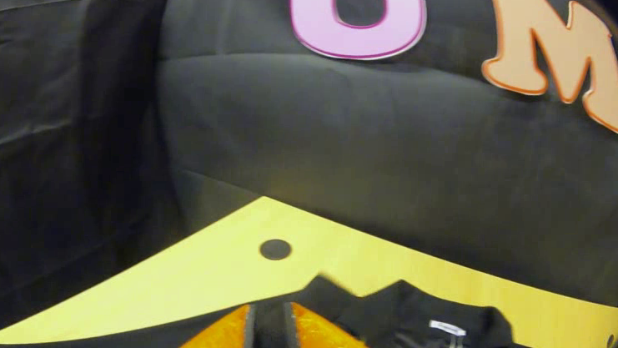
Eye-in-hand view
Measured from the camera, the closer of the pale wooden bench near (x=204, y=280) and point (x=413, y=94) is the pale wooden bench near (x=204, y=280).
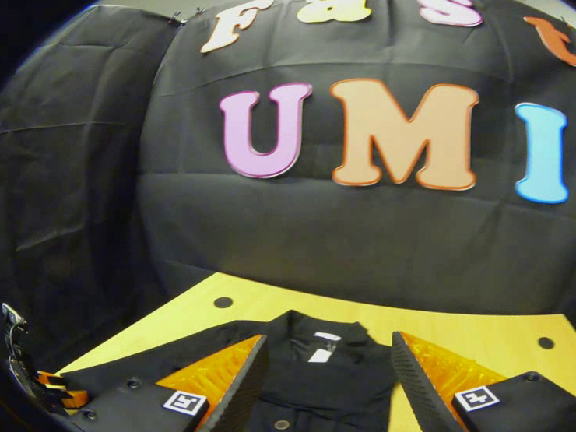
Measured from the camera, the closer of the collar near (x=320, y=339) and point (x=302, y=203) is the collar near (x=320, y=339).
